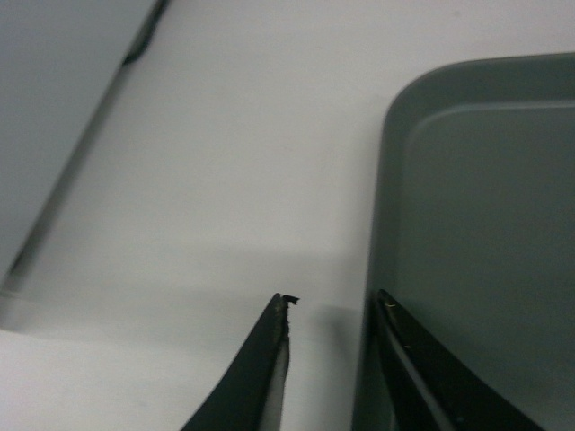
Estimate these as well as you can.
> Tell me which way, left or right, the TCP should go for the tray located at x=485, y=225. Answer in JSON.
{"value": "right"}
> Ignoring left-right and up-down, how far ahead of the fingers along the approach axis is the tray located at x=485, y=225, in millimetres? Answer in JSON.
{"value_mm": 24}
